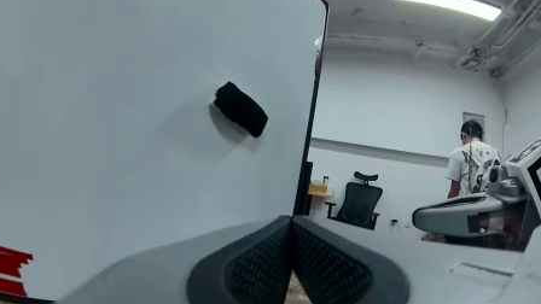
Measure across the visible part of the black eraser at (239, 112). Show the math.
Physical size ≈ 5.7 cm
Edges: (232, 121), (251, 98)
Size in pixels = √((251 - 232)² + (121 - 98)²) = 30 px
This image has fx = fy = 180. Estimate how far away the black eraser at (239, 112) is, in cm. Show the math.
Depth = focal length × physical size / size in pixels = 180 × 5.7 / 30 = 34.2 cm
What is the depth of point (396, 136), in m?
2.66
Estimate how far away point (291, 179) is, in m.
0.50
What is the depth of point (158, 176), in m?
0.26
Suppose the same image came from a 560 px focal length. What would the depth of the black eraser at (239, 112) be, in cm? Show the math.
Depth = focal length × physical size / size in pixels = 560 × 5.7 / 30 = 106.4 cm
